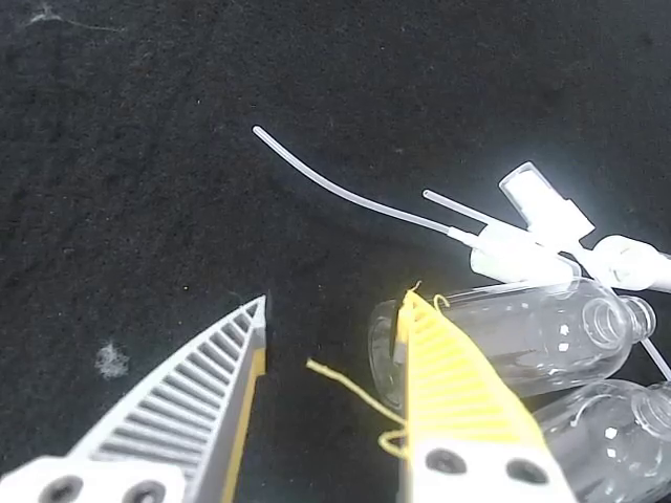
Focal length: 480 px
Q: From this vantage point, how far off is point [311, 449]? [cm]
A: Along the camera's viewing axis, point [311, 449] is 17.1 centimetres out.
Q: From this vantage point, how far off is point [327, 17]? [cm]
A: Along the camera's viewing axis, point [327, 17] is 25.4 centimetres out.
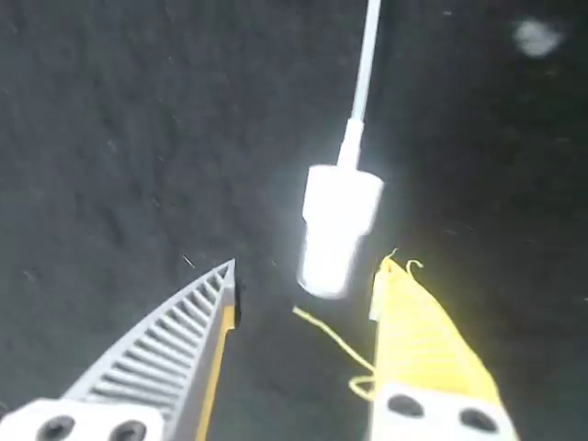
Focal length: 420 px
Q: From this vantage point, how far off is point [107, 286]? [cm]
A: Along the camera's viewing axis, point [107, 286] is 18.1 centimetres out.
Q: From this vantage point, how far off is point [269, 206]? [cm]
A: Along the camera's viewing axis, point [269, 206] is 15.5 centimetres out.
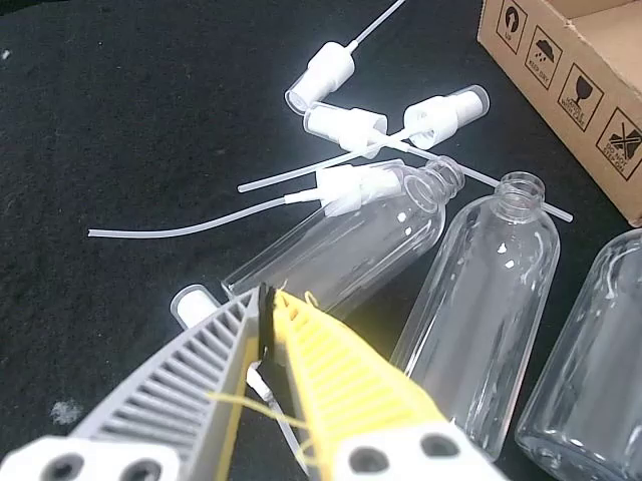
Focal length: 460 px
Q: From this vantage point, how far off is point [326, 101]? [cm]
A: Along the camera's viewing axis, point [326, 101] is 27.6 centimetres out.
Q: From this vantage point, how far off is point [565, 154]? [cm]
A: Along the camera's viewing axis, point [565, 154] is 23.5 centimetres out.
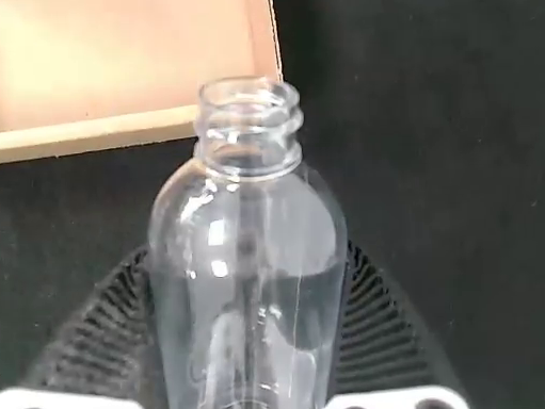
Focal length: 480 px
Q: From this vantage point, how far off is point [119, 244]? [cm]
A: Along the camera's viewing axis, point [119, 244] is 23.1 centimetres out.
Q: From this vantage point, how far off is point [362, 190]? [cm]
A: Along the camera's viewing axis, point [362, 190] is 24.1 centimetres out.
